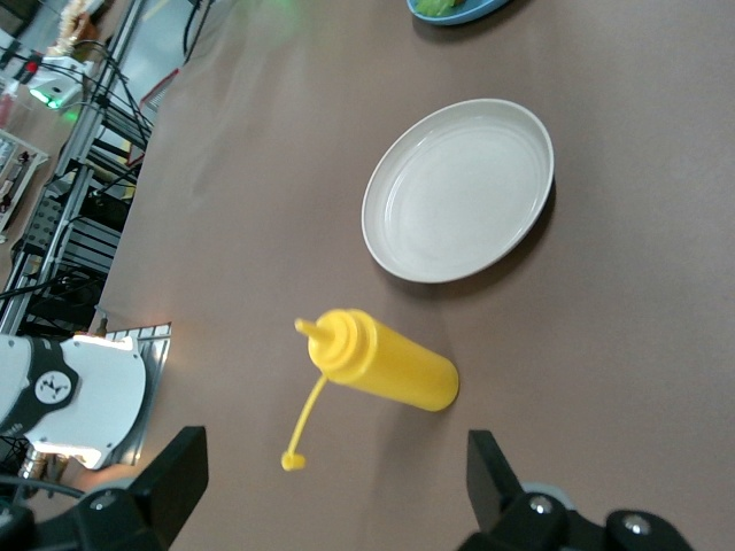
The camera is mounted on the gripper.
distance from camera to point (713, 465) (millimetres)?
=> 265
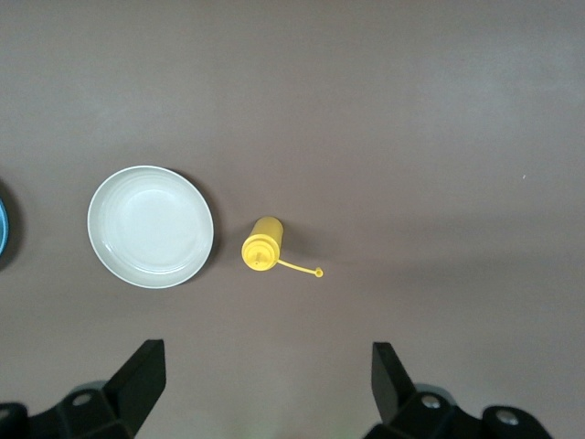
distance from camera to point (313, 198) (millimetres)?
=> 567
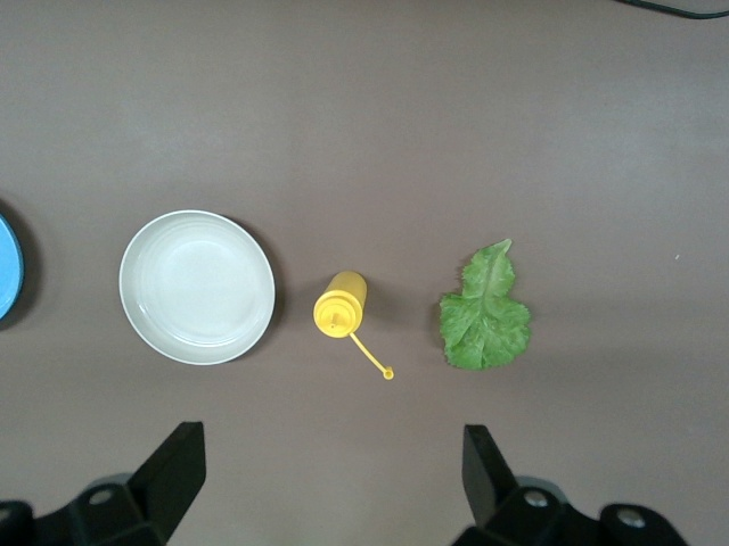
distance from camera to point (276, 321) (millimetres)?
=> 577
